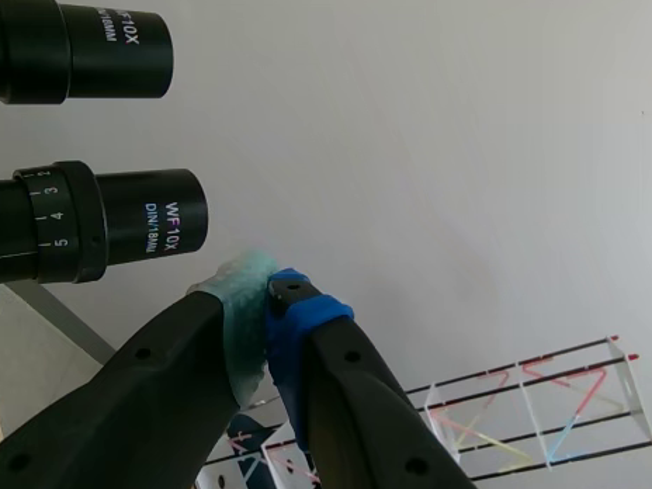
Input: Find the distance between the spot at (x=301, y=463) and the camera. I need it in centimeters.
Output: The camera is 111.1 cm from the spot at (x=301, y=463).
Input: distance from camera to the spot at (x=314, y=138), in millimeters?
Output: The camera is 1038 mm from the spot at (x=314, y=138).
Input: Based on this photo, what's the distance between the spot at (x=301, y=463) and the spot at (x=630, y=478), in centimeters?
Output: Best guess: 106.8 cm.
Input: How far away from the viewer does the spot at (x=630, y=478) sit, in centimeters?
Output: The camera is 156.4 cm from the spot at (x=630, y=478).
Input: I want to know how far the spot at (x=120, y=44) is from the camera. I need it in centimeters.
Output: It's roughly 16.9 cm from the lens.
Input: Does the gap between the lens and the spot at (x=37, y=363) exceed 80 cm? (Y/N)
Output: Y.
